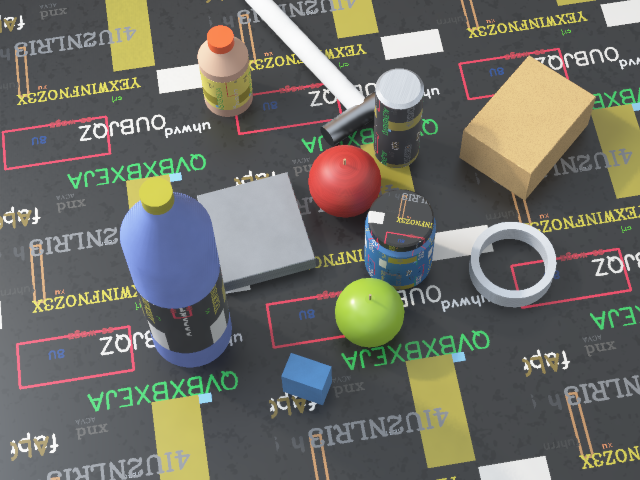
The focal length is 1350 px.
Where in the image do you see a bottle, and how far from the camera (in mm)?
(177, 274), 1261 mm

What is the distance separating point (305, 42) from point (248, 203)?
0.228m

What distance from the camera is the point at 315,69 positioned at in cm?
161.3

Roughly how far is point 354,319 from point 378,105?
0.781 feet

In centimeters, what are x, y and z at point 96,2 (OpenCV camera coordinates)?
(-28.0, -29.7, 168.9)

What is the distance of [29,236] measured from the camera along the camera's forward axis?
1.540 m

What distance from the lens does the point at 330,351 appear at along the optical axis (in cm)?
146.8

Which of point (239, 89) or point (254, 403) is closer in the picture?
point (254, 403)

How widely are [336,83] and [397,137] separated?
0.134 metres

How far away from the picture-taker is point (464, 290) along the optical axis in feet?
4.917

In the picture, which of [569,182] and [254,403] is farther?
[569,182]

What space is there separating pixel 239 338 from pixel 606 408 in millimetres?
401

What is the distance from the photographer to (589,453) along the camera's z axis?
4.627 ft

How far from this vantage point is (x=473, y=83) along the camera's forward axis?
63.90 inches

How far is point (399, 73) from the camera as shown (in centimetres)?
147.1

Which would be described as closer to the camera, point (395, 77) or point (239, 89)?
point (395, 77)

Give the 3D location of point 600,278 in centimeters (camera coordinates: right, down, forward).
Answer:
(31.2, 4.3, 150.2)

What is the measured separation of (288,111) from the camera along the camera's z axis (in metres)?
1.610
